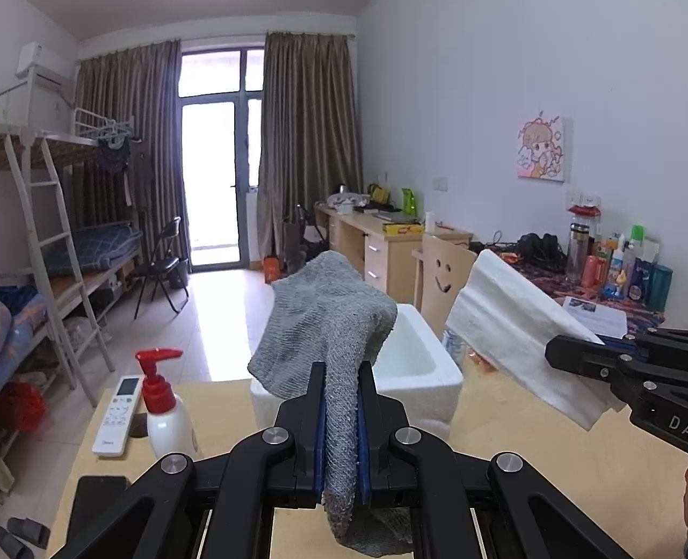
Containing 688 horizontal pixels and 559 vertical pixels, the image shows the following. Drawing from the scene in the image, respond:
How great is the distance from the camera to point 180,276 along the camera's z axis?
2932 millimetres

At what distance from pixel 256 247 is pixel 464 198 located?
2506 millimetres

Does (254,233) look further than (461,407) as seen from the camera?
Yes

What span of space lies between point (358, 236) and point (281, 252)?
1181 millimetres

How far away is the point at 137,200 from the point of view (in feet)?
9.071

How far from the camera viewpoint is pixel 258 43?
294.6cm

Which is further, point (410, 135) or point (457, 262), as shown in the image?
point (410, 135)

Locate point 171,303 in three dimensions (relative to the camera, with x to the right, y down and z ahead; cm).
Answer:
(-143.3, 19.1, 247.9)

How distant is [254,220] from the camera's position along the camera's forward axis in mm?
3620

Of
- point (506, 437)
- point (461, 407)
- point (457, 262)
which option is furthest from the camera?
point (457, 262)

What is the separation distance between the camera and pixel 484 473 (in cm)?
6.7

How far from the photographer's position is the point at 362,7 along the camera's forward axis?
9.310ft

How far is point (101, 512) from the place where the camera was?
21.9cm

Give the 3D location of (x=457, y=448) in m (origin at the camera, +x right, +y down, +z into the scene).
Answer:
(0.147, 0.217, 0.370)

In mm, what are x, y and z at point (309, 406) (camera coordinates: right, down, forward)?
(-10, 37, 91)

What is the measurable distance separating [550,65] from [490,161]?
67.4 centimetres

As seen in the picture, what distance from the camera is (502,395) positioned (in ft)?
1.538

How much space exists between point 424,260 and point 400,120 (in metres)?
1.808

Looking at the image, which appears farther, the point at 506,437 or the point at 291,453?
the point at 506,437

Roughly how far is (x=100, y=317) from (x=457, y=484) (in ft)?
9.353

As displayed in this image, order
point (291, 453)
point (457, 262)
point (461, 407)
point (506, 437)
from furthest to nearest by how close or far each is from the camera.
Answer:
point (457, 262) > point (461, 407) > point (506, 437) > point (291, 453)

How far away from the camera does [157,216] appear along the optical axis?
3.111 metres

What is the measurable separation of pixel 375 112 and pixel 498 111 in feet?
5.989
